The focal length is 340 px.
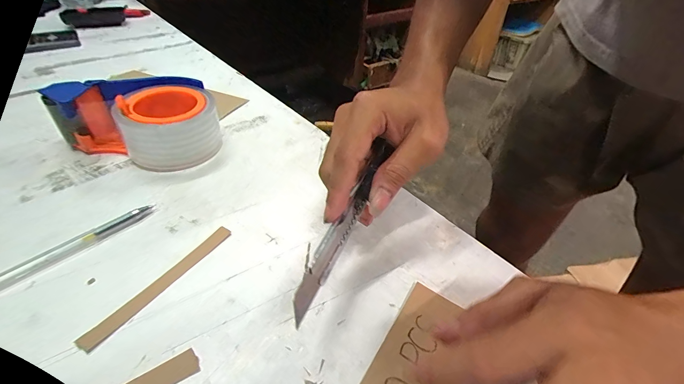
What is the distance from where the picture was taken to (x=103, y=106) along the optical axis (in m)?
0.35

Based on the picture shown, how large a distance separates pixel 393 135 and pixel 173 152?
21.8cm

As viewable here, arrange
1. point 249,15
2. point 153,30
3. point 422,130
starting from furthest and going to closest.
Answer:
point 249,15 > point 153,30 > point 422,130

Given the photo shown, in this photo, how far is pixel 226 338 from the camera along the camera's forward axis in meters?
0.21

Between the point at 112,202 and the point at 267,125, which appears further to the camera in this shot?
the point at 267,125

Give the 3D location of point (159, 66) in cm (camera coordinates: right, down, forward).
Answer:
(-30.6, -21.1, 56.9)

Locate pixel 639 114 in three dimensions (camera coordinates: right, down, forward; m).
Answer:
(0.330, -0.087, 0.377)

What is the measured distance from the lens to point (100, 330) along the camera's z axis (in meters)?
0.22

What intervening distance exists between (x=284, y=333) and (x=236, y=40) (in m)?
1.13

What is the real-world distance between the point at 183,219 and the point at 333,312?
0.507 feet

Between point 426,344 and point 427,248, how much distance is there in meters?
0.08

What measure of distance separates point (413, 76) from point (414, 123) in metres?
0.06

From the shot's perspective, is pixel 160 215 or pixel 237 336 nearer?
pixel 237 336

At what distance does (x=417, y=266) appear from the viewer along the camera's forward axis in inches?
10.30

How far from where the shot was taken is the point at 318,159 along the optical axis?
0.37 metres

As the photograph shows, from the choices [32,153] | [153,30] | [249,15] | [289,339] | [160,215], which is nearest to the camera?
[289,339]

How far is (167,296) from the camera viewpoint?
23.5 cm

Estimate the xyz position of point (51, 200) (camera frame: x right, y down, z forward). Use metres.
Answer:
(-0.264, 0.008, 0.309)

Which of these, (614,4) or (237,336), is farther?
(614,4)

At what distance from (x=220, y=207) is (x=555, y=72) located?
1.452ft

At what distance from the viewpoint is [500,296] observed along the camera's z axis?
0.621 feet

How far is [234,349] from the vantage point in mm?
210

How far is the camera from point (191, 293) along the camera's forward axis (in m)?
0.24
